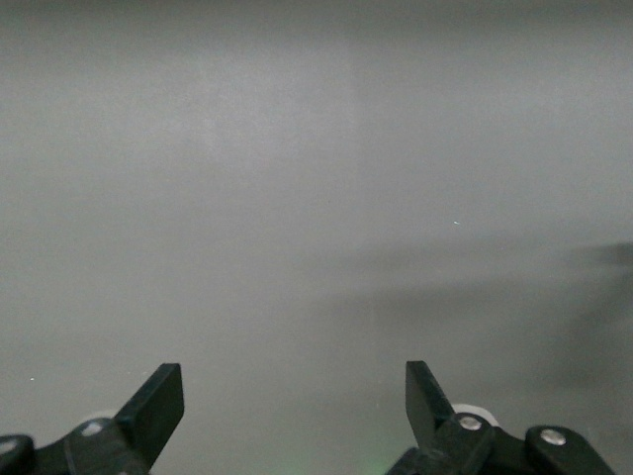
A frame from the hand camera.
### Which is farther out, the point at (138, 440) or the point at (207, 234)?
The point at (207, 234), I'd say.

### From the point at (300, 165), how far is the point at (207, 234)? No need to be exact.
Best guess: 7 in.

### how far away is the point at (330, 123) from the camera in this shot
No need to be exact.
Looks like 21 in.

